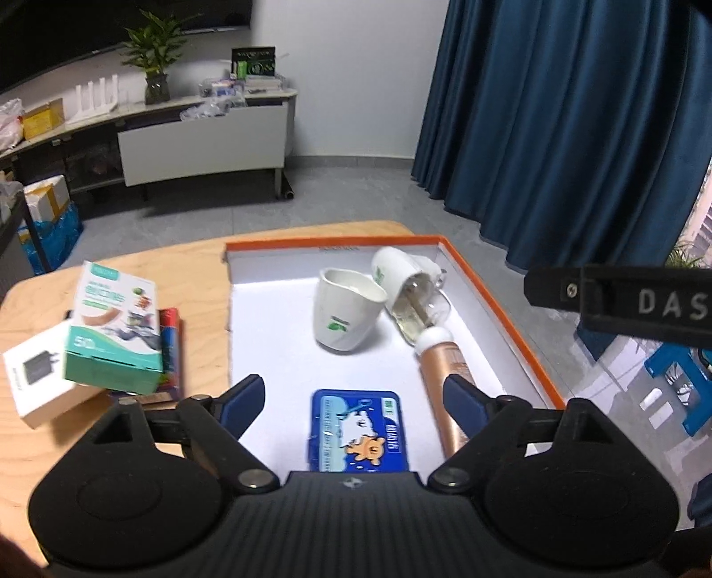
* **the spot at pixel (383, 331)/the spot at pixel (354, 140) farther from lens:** the spot at pixel (354, 140)
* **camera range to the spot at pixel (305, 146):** 152.7 centimetres
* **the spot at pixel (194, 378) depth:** 23.3 centimetres
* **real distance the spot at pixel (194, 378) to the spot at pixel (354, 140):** 161.9 centimetres
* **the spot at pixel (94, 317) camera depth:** 17.0 centimetres
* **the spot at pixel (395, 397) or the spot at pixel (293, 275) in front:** the spot at pixel (395, 397)
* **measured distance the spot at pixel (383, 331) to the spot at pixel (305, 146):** 150.5 centimetres
